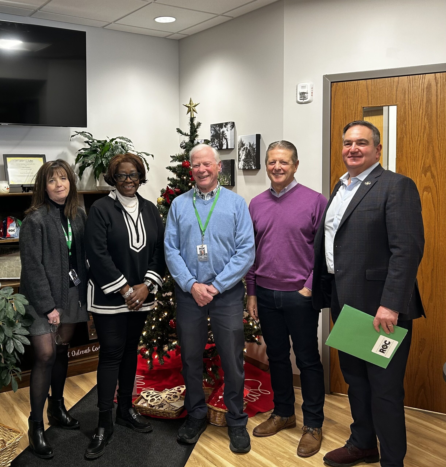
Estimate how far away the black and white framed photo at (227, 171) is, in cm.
403.1
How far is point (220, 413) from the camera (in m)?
2.861
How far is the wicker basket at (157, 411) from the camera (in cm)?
293.4
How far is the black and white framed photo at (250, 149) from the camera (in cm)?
384.4
